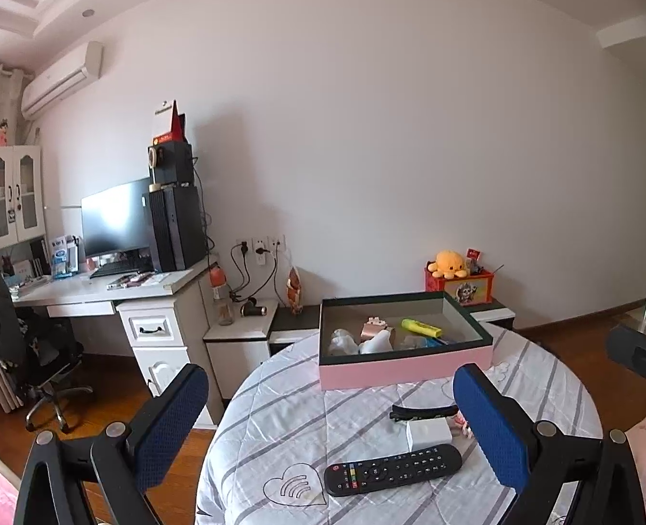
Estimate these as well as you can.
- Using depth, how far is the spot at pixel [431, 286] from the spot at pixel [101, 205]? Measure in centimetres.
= 187.3
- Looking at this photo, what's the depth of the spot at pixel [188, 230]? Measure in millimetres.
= 1253
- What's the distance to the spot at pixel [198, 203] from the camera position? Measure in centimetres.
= 138.6
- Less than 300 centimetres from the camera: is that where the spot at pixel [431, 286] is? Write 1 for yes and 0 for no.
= 1
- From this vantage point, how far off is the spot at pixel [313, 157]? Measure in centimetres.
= 142.3
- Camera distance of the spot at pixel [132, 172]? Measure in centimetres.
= 141.7
